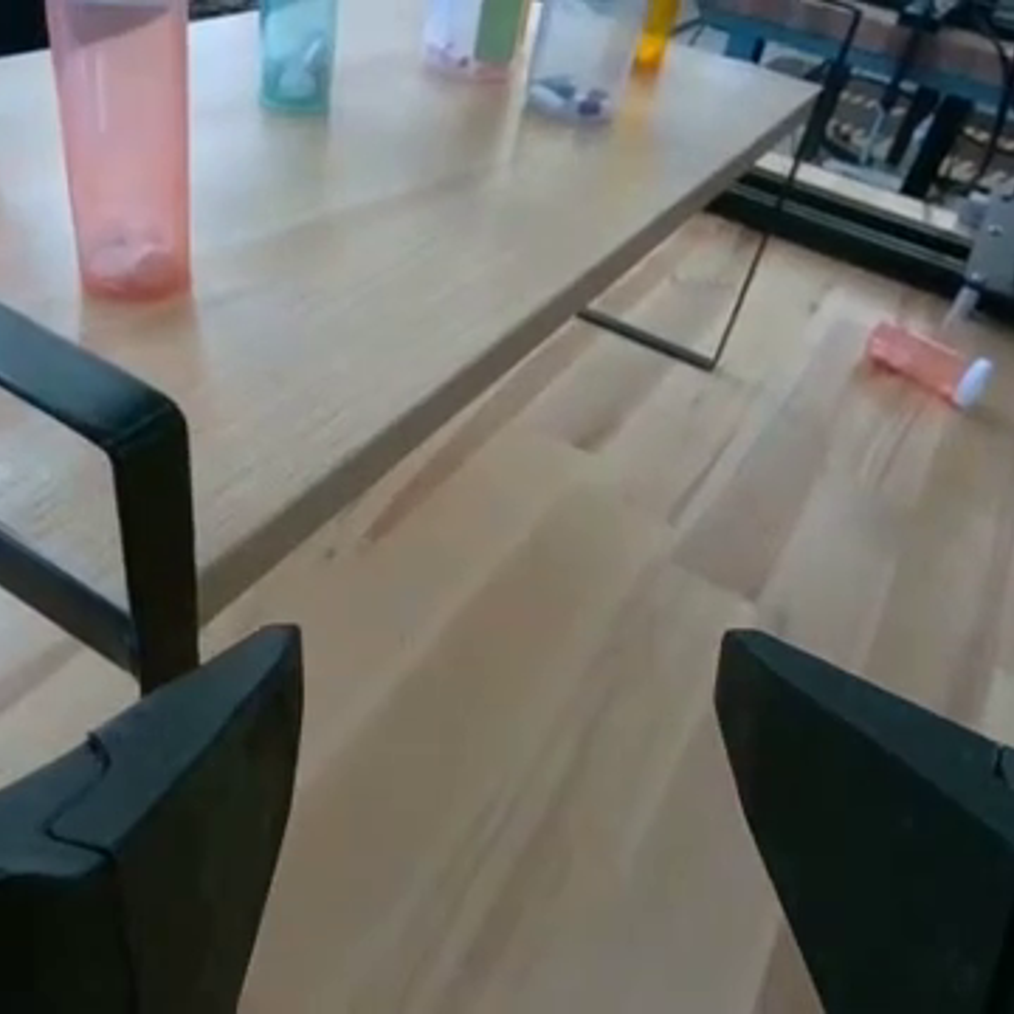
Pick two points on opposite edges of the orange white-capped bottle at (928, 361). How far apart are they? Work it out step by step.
True size: about 6.8 cm
Edge pixels: (870, 332), (984, 389)
Size in the image = sqrt((984 - 870)^2 + (389 - 332)^2) = 127 px
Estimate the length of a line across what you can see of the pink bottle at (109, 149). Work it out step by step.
True size: about 2.3 cm
Edge pixels: (66, 151), (188, 148)
Size in the image = sqrt((188 - 66)^2 + (151 - 148)^2) = 122 px
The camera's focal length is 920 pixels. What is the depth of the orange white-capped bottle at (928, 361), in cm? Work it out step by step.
Distance from the camera = focal length * true size / size in the image = 920 * 6.8 / 127 = 49.3 cm
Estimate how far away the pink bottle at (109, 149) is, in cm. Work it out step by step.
Distance from the camera = focal length * true size / size in the image = 920 * 2.3 / 122 = 17.3 cm
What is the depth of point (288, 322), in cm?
18.8
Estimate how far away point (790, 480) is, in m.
0.424
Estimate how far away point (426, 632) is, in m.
0.322
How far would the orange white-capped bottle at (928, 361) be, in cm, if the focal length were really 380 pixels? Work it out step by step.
Distance from the camera = focal length * true size / size in the image = 380 * 6.8 / 127 = 20.3 cm
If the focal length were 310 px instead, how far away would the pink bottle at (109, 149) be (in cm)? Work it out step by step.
Distance from the camera = focal length * true size / size in the image = 310 * 2.3 / 122 = 5.8 cm
